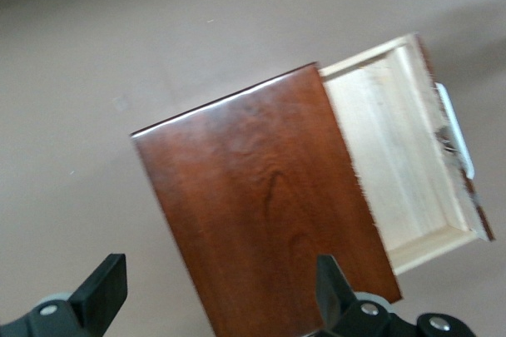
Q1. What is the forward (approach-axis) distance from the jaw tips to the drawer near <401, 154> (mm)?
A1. 354 mm

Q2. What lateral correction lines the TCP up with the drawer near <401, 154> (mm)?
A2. Right: 266 mm

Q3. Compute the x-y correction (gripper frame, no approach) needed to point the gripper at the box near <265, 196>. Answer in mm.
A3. Right: 39 mm and down: 33 mm

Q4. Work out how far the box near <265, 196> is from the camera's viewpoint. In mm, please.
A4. 419 mm

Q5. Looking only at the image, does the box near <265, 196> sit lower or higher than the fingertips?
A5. Higher

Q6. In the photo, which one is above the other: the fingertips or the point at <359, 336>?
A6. The fingertips

